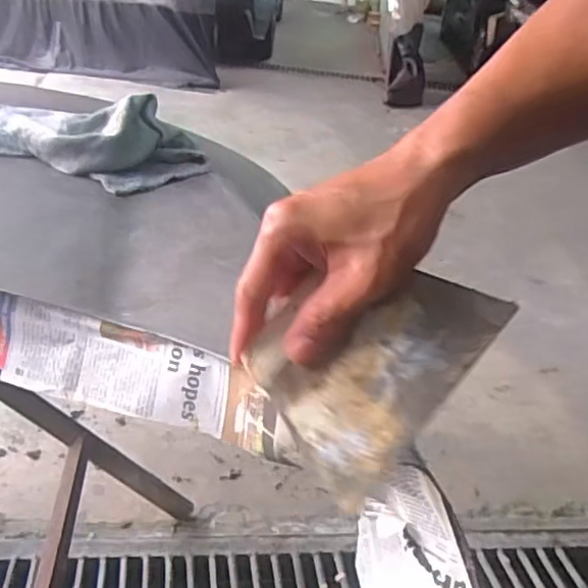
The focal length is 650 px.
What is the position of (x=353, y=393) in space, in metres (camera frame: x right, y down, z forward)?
(0.031, 0.054, 0.352)

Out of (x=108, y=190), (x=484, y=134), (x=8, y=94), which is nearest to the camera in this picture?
(x=484, y=134)

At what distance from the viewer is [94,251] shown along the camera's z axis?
57.5 cm

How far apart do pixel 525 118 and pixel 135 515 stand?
53.06 inches

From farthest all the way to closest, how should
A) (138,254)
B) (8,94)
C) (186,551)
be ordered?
(186,551)
(8,94)
(138,254)

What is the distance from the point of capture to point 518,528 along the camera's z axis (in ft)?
5.222

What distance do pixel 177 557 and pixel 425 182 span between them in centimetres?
127.1

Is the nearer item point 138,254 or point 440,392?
point 440,392

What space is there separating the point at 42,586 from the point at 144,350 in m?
0.757

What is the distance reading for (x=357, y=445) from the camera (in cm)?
34.6

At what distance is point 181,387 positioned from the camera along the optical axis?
47.5cm

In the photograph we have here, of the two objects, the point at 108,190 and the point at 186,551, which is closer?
the point at 108,190

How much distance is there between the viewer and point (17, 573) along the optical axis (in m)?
1.284

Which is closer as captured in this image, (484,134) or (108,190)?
(484,134)

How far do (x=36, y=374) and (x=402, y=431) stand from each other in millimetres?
308

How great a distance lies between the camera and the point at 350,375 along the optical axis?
355mm

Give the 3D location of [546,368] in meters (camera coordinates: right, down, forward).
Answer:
(0.824, 0.245, 2.190)

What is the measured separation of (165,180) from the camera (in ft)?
2.363

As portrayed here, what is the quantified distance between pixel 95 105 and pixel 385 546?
0.885m

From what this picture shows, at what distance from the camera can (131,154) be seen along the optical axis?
732 millimetres

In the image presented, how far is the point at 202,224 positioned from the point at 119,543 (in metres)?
1.027

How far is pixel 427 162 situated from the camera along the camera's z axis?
1.095ft

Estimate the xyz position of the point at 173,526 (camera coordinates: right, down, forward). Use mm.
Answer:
(-275, 529, 1443)
